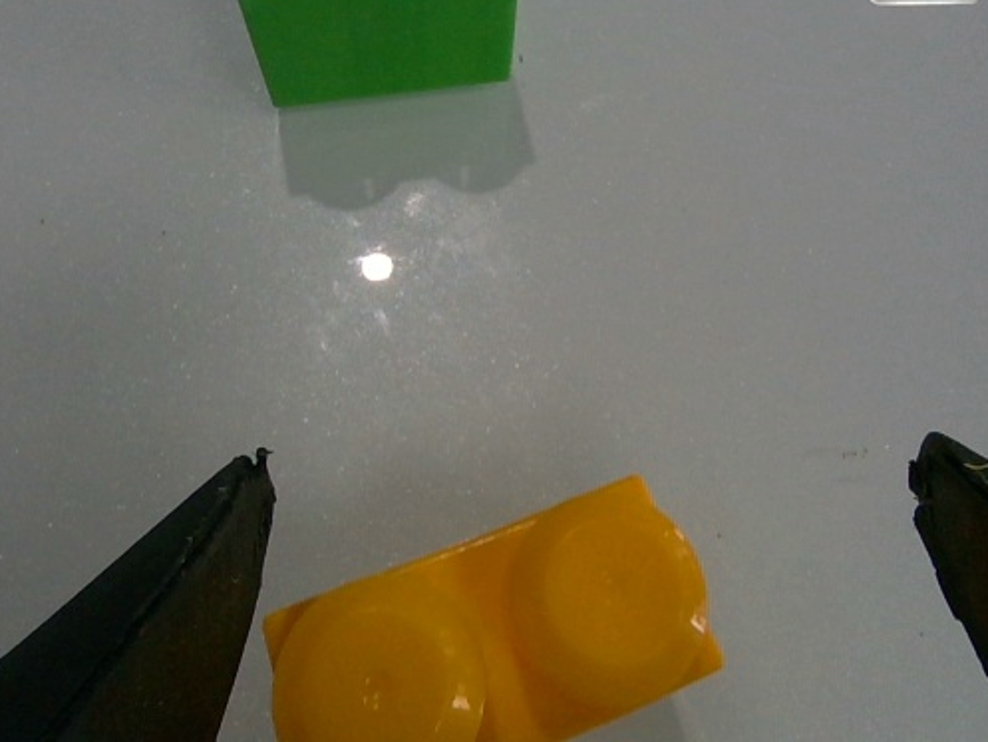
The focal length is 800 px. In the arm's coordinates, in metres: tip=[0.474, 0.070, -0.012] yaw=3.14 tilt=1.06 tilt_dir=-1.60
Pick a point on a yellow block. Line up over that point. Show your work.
Yellow block: pixel (499, 625)
Spot straight below the gripper: (547, 488)
Gap right in the image ≈ -0.007 m
Gap up in the image ≈ -0.019 m
Image right, in the arm's axes = (cos(yaw), sin(yaw)) = (cos(3.14), sin(3.14)) = (-1.000, 0.002)
Image up, in the arm's axes = (-sin(yaw), cos(yaw)) = (-0.002, -1.000)
Move = gap right × image right + gap up × image up = -0.007 × (-1.000, 0.002) + (-0.019) × (-0.002, -1.000) = (0.007, 0.019) m
Goal = tip + move = (0.474, 0.070) + (0.007, 0.019) = (0.481, 0.089) m
Distance to move = √(0.007² + 0.019²) = 0.02025 m
Already lined up (within 0.02 m)? 0.02025 ≥ 0.02, so no
